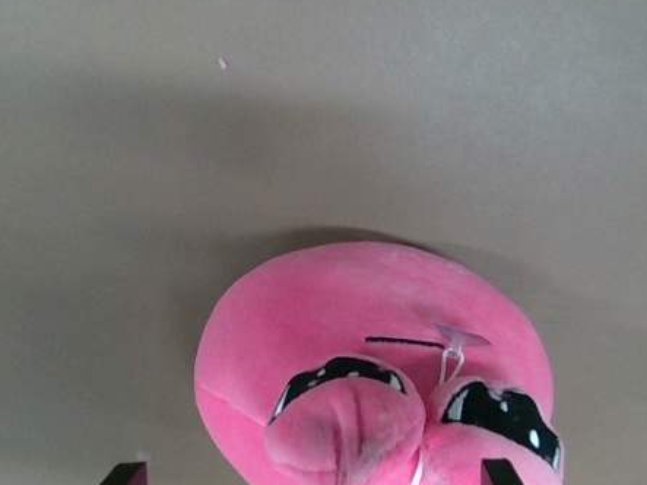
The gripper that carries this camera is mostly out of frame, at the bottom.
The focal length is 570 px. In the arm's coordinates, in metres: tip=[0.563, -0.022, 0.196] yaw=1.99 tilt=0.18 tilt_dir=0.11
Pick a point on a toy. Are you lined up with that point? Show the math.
Toy: at (371, 367)
Where the gripper would land: (322, 427)
Gap right in the image ~ 0.016 m
Gap up in the image ~ 0.011 m
Image right, in the arm's axes = (cos(yaw), sin(yaw)) = (cos(1.99), sin(1.99)) = (-0.407, 0.913)
Image up, in the arm's axes = (-sin(yaw), cos(yaw)) = (-0.913, -0.407)
Move = gap right * image right + gap up * image up = 0.016 * (-0.407, 0.913) + 0.011 * (-0.913, -0.407) = (-0.017, 0.010) m
New position = tip + move = (0.563, -0.022) + (-0.017, 0.010) = (0.546, -0.012) m
Length of the move = sqrt((-0.017)**2 + 0.010**2) = 0.01972 m
Lined up (within 0.02 m)? 0.01972 < 0.02, so yes
